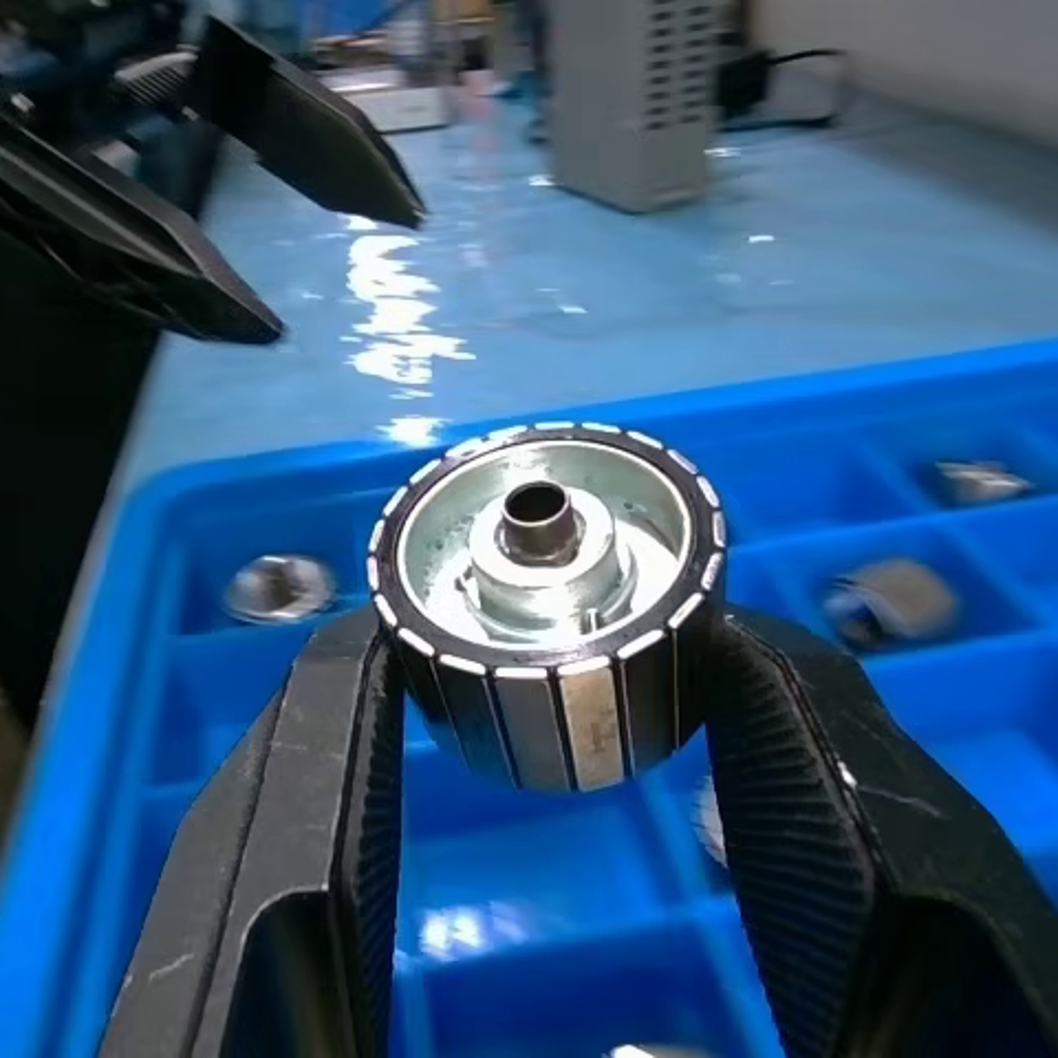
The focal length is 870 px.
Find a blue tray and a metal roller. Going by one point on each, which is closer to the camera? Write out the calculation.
Blue tray: pixel (530, 957), depth ≈ 15.3 cm
Metal roller: pixel (549, 563), depth ≈ 8.7 cm
Compare the depths: 8.7 < 15.3
Closer to the camera: metal roller
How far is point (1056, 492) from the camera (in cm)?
26.3
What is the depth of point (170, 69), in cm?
22.9
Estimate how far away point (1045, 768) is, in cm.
21.0
